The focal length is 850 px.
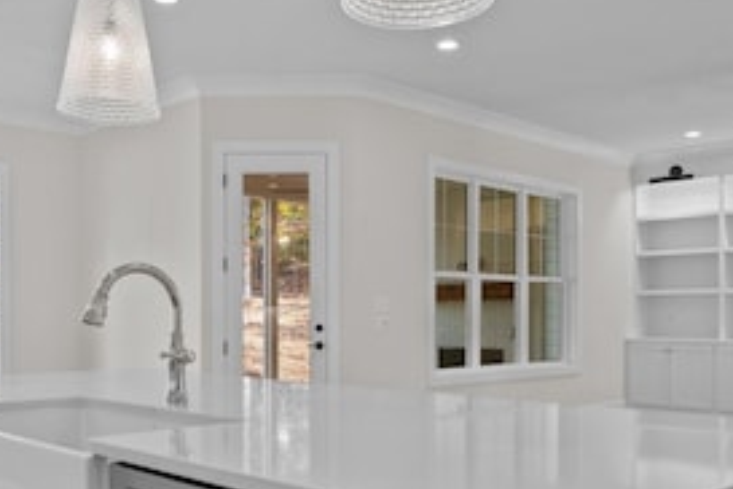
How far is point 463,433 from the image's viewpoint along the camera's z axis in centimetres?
169

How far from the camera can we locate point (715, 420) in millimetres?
1848

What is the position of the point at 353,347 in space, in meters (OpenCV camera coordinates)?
(-0.10, 0.71, 5.72)

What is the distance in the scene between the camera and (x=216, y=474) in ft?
4.38

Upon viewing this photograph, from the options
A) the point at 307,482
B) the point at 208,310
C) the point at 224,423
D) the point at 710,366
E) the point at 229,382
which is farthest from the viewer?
the point at 710,366

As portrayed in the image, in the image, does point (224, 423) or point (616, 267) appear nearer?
point (224, 423)

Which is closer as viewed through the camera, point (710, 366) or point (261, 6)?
point (261, 6)

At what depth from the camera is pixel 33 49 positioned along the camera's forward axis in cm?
520

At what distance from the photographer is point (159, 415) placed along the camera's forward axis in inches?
84.4

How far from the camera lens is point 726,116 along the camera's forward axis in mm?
7133

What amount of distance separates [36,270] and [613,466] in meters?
6.23

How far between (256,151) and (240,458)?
449cm

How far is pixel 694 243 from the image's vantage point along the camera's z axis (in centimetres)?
867

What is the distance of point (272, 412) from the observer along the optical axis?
2.01 meters

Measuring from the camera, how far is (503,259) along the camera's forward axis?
710cm

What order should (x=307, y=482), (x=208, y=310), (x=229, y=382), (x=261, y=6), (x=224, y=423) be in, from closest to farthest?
(x=307, y=482) → (x=224, y=423) → (x=229, y=382) → (x=261, y=6) → (x=208, y=310)

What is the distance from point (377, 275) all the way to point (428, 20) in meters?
4.15

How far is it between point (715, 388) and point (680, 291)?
38.6 inches

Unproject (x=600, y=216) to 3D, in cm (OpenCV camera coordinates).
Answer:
(225, -25, 827)

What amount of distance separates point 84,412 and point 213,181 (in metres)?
3.29

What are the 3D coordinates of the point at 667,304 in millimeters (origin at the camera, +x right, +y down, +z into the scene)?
(3102, 644, 8807)

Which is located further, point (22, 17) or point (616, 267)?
point (616, 267)

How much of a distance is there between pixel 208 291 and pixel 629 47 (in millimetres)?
3085
